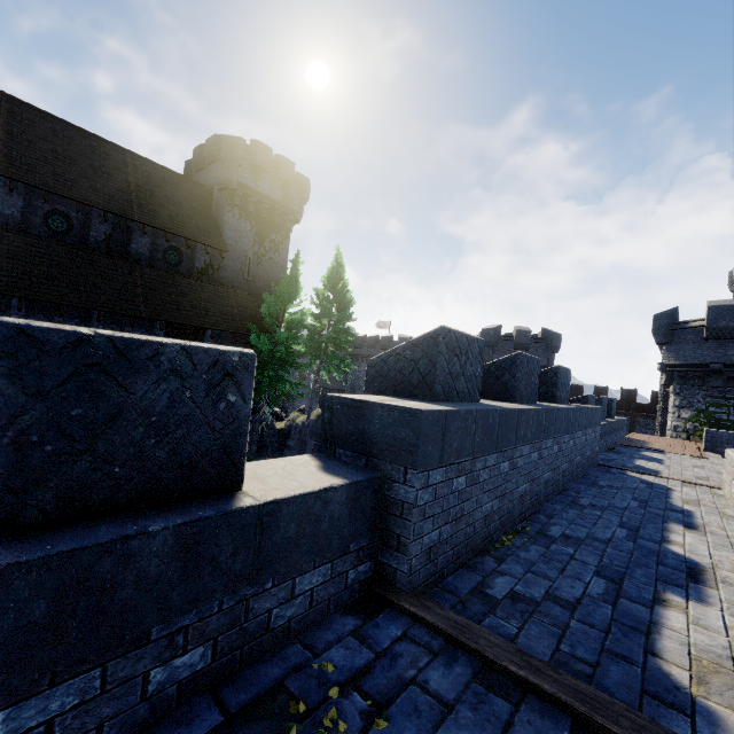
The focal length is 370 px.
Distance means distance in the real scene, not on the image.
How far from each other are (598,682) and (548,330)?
34781mm

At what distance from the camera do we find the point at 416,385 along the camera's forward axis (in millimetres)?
4836

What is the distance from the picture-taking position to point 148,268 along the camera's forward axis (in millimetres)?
22172

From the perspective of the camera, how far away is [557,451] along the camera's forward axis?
702 centimetres

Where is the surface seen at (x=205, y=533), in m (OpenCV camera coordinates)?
(-0.92, 0.96, 2.10)

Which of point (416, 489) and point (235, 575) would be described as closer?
point (235, 575)

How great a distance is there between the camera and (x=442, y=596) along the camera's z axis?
335 centimetres

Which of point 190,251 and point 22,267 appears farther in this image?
point 190,251

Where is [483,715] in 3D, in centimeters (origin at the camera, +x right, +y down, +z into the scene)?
(69, 206, 217)

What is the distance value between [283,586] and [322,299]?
25.9 m

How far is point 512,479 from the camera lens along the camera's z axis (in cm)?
511

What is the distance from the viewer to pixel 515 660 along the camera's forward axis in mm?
2537

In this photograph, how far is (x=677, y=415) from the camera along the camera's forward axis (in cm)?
2233

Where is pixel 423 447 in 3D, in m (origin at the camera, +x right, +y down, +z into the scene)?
(0.50, 0.72, 3.25)

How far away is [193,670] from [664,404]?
100ft

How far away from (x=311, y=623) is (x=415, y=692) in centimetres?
89

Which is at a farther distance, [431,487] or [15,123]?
[15,123]

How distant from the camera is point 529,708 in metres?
2.27

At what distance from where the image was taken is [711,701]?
97.2 inches

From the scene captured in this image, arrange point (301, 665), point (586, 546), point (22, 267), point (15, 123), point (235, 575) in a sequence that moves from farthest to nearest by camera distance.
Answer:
point (15, 123), point (22, 267), point (586, 546), point (301, 665), point (235, 575)

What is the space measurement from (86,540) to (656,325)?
29.2m

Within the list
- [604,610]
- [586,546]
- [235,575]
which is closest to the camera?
[235,575]

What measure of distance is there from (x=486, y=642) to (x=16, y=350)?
3.38 meters
